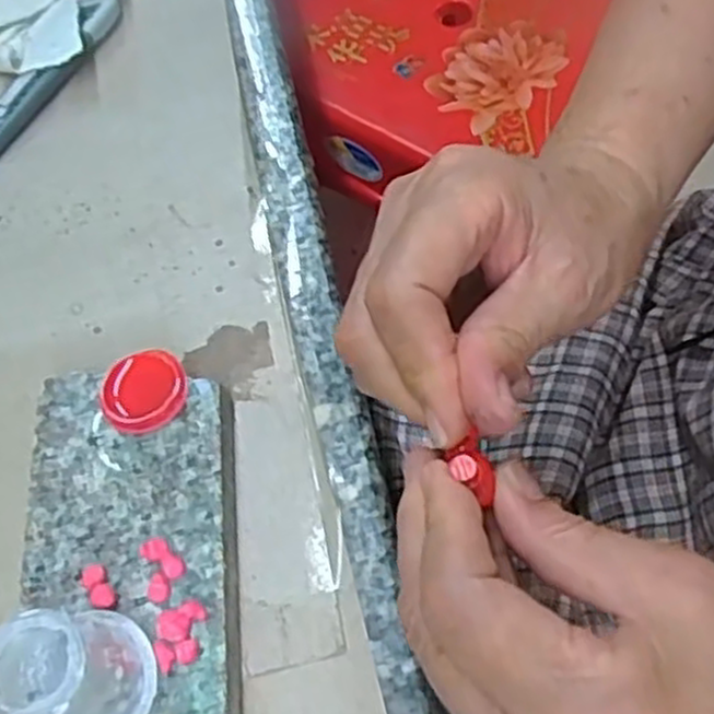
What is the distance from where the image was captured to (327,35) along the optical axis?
2.346 ft

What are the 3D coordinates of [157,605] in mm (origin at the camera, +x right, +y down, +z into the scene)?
(-56, 70, 246)

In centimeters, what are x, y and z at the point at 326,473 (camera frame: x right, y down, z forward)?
(-1.0, 3.8, 28.0)

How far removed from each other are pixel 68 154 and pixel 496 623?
0.876 ft

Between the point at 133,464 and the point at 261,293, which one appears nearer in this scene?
the point at 133,464

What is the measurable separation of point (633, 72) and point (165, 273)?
18.4 centimetres

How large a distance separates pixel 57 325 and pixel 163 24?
6.16 inches

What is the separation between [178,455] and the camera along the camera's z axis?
26.8 centimetres

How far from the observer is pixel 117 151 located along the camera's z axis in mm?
353

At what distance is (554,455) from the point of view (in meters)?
0.345

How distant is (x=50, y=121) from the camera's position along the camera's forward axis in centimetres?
35.9

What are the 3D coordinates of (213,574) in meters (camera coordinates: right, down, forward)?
(-0.041, 0.063, 0.250)

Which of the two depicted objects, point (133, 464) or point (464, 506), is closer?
point (464, 506)

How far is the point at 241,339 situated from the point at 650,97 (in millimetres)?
166

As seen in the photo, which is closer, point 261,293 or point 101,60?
point 261,293

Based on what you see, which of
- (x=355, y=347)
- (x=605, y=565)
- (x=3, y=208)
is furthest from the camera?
(x=3, y=208)

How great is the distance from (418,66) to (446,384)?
1.741 ft

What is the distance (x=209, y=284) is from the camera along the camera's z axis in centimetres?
31.3

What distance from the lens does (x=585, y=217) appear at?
0.808 ft

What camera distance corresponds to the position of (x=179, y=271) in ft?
1.042

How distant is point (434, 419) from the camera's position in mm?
221

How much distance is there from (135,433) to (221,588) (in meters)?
0.057

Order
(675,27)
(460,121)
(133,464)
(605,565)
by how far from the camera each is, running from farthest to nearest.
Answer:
1. (460,121)
2. (675,27)
3. (133,464)
4. (605,565)
